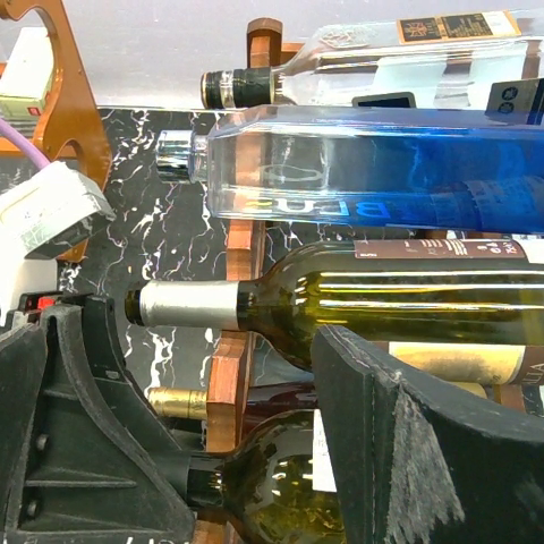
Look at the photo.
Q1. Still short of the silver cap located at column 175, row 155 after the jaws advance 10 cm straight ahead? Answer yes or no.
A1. yes

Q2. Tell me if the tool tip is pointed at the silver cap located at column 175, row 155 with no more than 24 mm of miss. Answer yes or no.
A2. no

